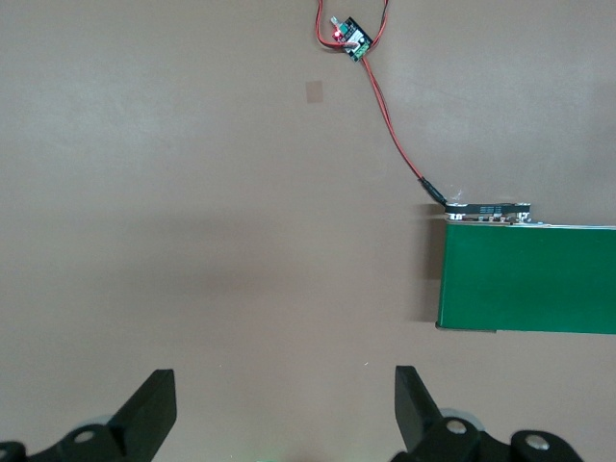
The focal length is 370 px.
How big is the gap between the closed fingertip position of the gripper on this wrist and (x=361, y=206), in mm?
425

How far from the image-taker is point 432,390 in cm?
62.1

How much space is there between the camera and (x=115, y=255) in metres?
0.611

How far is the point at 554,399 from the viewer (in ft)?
1.994

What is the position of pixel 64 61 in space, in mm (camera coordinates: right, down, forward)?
(-367, -260, 551)

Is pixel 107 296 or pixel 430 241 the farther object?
pixel 107 296

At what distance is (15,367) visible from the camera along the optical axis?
26.34 inches

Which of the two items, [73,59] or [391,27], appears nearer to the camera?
[391,27]

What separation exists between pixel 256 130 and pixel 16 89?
0.374 metres

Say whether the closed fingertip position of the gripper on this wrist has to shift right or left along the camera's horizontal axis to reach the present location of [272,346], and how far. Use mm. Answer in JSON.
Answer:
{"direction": "left", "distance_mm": 54}

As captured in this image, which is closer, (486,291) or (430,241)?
(486,291)

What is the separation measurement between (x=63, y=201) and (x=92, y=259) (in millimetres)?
104

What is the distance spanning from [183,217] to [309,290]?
0.232 meters

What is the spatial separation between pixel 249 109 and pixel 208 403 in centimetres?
50.5

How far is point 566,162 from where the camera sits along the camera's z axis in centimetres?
53.2

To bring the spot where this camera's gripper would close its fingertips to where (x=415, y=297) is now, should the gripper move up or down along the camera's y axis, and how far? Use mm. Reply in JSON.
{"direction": "down", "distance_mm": 37}

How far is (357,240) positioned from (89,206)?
43.4 centimetres

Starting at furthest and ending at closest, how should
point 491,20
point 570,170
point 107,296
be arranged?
point 107,296 → point 570,170 → point 491,20

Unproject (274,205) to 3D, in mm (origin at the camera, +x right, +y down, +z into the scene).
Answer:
(-56, -46, 576)

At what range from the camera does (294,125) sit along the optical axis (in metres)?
0.549

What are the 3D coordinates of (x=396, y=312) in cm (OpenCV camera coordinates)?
(13.6, 12.4, 59.8)

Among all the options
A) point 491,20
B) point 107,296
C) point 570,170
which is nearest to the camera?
point 491,20

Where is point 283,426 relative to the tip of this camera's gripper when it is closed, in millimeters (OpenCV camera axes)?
(-39, 277, 492)

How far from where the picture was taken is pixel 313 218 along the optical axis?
22.68 inches

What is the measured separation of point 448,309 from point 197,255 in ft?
1.278

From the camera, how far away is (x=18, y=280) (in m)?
0.632

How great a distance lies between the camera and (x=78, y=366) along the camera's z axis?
660 mm
